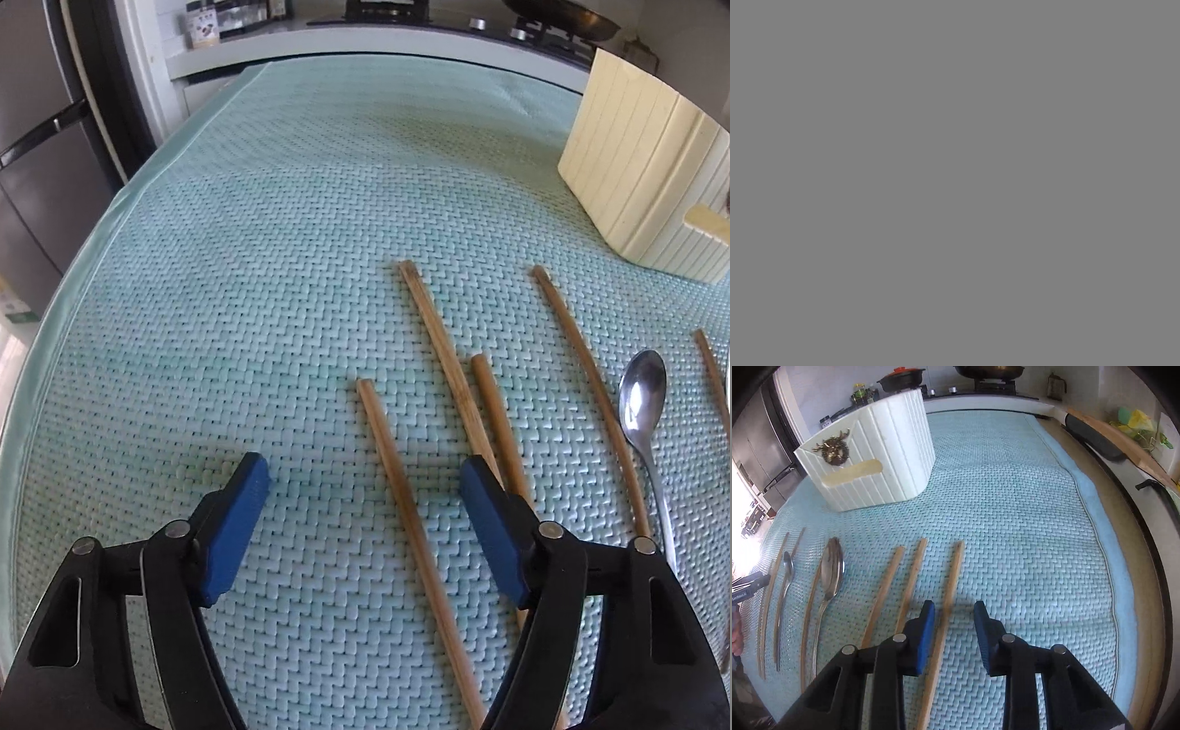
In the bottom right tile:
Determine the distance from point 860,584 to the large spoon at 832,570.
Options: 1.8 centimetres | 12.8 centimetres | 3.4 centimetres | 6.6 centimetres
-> 3.4 centimetres
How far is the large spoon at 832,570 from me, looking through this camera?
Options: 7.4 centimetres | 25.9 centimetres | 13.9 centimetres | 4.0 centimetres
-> 13.9 centimetres
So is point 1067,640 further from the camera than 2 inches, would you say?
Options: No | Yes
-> Yes
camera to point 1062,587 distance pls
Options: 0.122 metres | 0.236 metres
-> 0.122 metres
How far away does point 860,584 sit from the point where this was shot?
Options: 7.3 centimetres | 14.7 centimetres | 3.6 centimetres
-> 14.7 centimetres
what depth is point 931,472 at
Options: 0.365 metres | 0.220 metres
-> 0.220 metres
